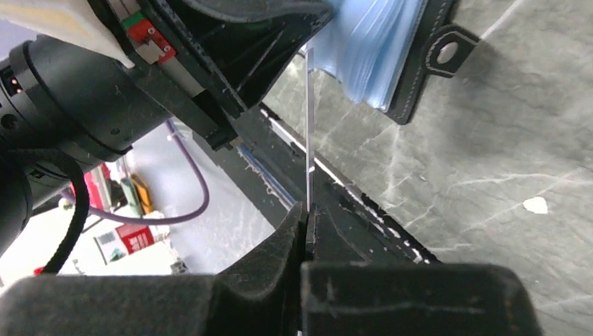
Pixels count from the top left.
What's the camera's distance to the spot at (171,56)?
13.9 cm.

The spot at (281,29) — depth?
19.9 cm.

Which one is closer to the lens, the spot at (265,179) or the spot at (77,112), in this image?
The spot at (77,112).

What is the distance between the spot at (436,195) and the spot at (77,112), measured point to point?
18.4 cm.

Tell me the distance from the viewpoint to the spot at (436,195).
21.1 cm.

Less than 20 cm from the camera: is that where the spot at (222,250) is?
No.

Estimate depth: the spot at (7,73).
15.6 cm.

